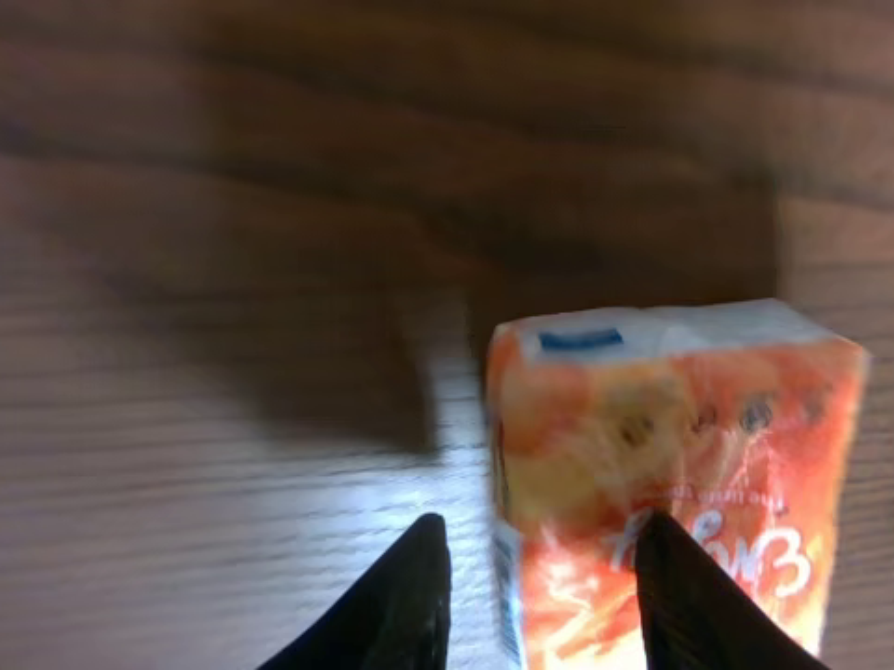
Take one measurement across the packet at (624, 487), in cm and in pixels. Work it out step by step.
Actual span ≈ 5.2 cm
Endpoints: (493, 494), (843, 477)
Span in pixels = √((843 − 493)² + (494 − 477)²) = 350 px
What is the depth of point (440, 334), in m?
0.100
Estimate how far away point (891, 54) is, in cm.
9.9
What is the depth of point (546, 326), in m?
0.095
